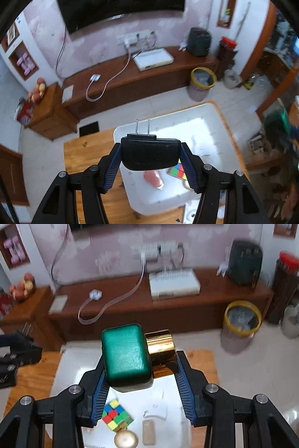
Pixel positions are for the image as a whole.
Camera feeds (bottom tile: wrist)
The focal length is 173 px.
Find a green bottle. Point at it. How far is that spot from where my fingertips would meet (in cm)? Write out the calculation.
Where the fingertips would meet: at (145, 358), depth ≈ 12.9 cm
Green bottle: at (126, 359), depth ≈ 9.0 cm
Ahead = object depth − fingertip depth = 9.0 − 12.9 = -3.9 cm
Right of the fingertips ≈ -1.1 cm
Down from the fingertips ≈ -1.0 cm
Straight-line distance = √(ahead² + right² + down²) = √((-3.9)² + (-1.1)² + (-1.0)²) = 4.2 cm
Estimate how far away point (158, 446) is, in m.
0.288
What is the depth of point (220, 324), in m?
1.195
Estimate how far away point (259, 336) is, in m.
1.140
